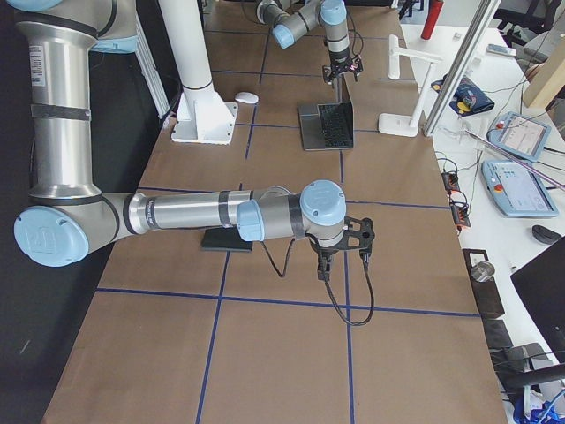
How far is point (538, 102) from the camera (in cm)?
169.9
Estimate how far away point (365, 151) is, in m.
1.39
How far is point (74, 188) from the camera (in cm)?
58.1
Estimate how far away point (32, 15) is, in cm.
50.3
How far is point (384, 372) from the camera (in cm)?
90.5
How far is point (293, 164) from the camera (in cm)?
134.5
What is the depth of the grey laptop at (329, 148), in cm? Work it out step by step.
Opposite edges: (305, 150), (353, 147)
True size ~ 20.4 cm
Size in pixels = sqrt((353 - 305)**2 + (150 - 147)**2) = 48 px
Focal length ~ 330 px
Distance = focal length * true size / size in pixels = 330 * 20.4 / 48 = 140.2 cm
